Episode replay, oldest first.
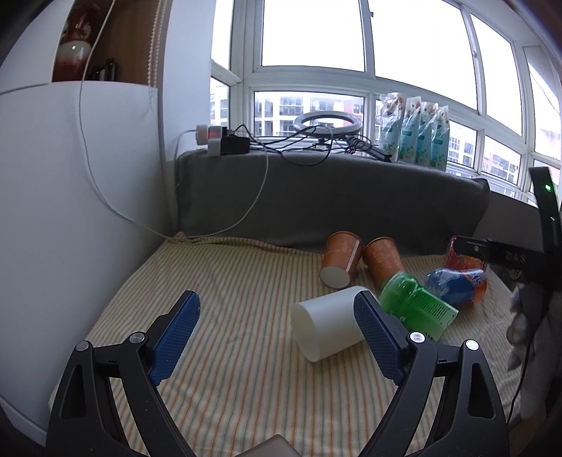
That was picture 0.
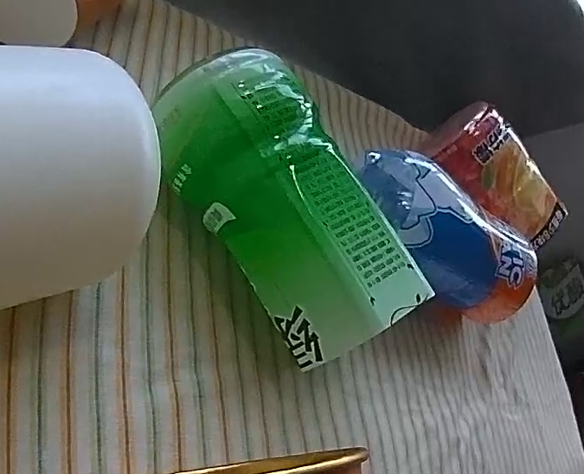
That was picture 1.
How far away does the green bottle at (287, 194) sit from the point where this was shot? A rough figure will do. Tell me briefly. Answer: The depth is 18 centimeters.
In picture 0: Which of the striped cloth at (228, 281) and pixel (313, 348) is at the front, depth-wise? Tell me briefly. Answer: Pixel (313, 348) is closer to the camera.
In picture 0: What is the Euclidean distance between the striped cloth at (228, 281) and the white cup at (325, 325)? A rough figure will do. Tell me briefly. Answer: It's about 21 centimeters.
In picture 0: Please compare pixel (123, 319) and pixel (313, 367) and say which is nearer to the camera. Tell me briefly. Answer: Pixel (313, 367), I think.
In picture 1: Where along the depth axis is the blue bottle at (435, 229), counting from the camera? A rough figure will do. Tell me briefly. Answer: Maybe 24 centimeters.
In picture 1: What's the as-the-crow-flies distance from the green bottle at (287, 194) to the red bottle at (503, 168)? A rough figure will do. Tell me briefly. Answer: Roughly 20 centimeters.
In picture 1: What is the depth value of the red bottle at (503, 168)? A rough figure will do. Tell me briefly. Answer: Estimated at 32 centimeters.
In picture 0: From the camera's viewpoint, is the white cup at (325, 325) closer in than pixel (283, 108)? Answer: yes
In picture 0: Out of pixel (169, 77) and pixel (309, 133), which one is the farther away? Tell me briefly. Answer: Probably pixel (309, 133).
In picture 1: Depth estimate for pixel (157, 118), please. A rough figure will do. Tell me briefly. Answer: Roughly 19 centimeters from the viewpoint.
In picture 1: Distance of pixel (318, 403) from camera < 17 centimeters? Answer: no
